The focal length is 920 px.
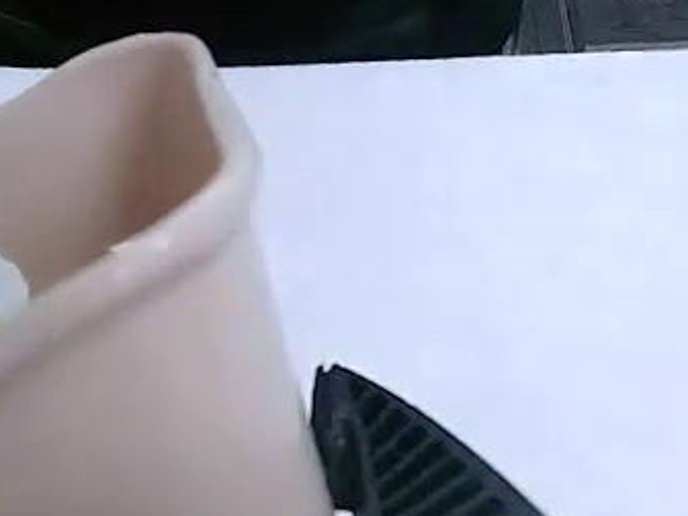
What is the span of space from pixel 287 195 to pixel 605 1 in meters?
1.142

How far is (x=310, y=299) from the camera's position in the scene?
10.56 inches

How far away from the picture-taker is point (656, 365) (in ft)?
0.824

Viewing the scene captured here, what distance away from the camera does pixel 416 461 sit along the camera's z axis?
0.370 ft

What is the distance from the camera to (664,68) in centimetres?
29.4

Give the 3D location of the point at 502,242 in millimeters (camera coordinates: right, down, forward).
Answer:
(47, -5, 272)

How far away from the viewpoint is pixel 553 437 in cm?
24.4

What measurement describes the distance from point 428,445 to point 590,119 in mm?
196

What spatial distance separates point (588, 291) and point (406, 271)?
0.052 m

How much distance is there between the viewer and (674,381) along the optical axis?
0.816 feet

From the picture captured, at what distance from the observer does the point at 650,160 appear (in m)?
0.280

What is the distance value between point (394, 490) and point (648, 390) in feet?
0.526

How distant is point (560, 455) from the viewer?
242mm

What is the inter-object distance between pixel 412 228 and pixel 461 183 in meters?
0.021

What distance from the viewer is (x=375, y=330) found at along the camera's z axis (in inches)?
10.32

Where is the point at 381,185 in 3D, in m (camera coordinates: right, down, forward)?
(0.012, -0.022, 0.284)

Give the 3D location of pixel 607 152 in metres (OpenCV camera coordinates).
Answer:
(0.080, -0.032, 0.282)
